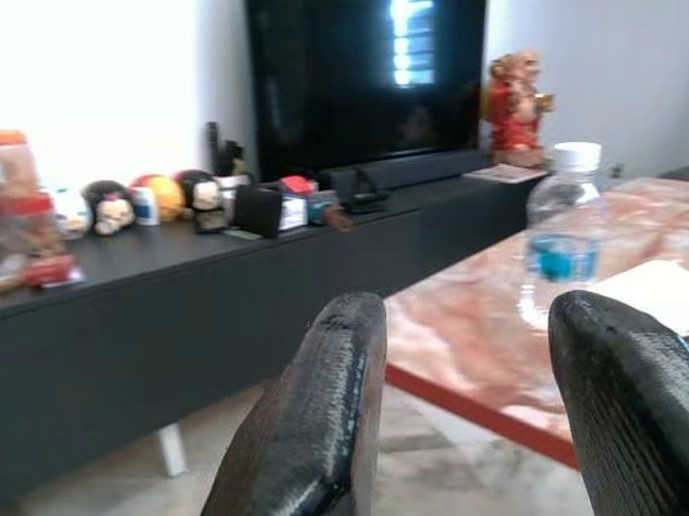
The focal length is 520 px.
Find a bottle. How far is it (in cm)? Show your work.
Pixel: (565, 204)
Endpoints: (529, 233), (602, 238)
Size in pixels = sqrt((602 - 529)^2 + (238 - 233)^2) = 73 px
Real size: about 5.3 cm
Distance from the camera = focal length * real size / size in pixels = 520 * 5.3 / 73 = 37.8 cm
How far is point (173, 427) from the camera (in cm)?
115.2
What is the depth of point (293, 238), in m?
1.122
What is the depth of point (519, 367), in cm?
35.5
